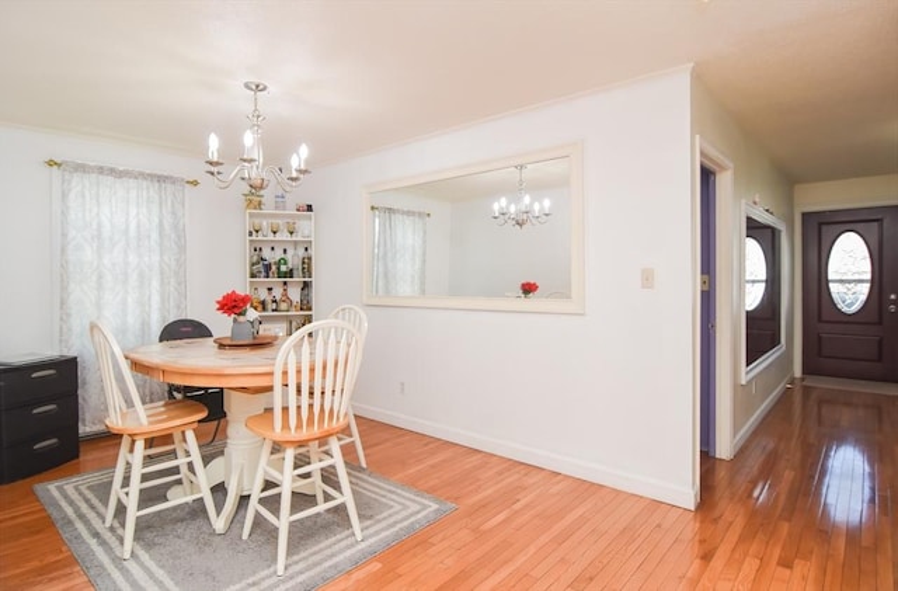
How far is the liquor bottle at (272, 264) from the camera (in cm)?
478.1
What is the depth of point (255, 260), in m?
4.660
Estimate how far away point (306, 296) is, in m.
4.871
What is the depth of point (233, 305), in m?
2.832
